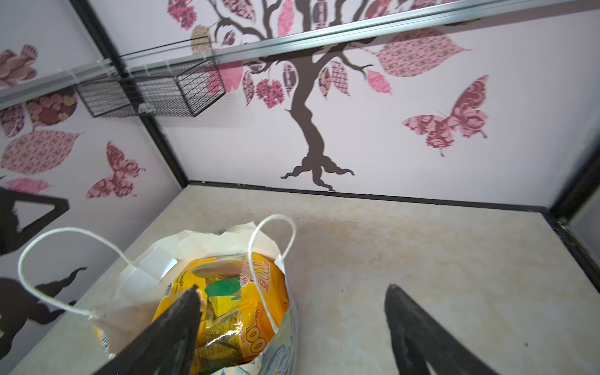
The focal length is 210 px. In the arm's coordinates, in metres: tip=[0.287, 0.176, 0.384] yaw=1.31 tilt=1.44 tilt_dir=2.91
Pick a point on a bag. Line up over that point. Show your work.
Bag: at (152, 269)
Where the gripper would land: below the picture
Error right in the picture ≈ -0.223 m
Error up in the picture ≈ 0.130 m
Picture right, in the arm's axes = (cos(yaw), sin(yaw)) = (cos(1.31), sin(1.31)) = (0.258, 0.966)
Picture up, in the arm's axes = (-sin(yaw), cos(yaw)) = (-0.966, 0.258)
Move = error right × picture right + error up × picture up = -0.223 × (0.258, 0.966) + 0.130 × (-0.966, 0.258) = (-0.183, -0.182) m
Goal = tip + move = (0.287, 0.176) + (-0.183, -0.182) = (0.104, -0.006) m
Distance to move = √((-0.183)² + (-0.182)²) = 0.258 m
Lined up already (within 0.02 m)? 0.258 ≥ 0.02, so no
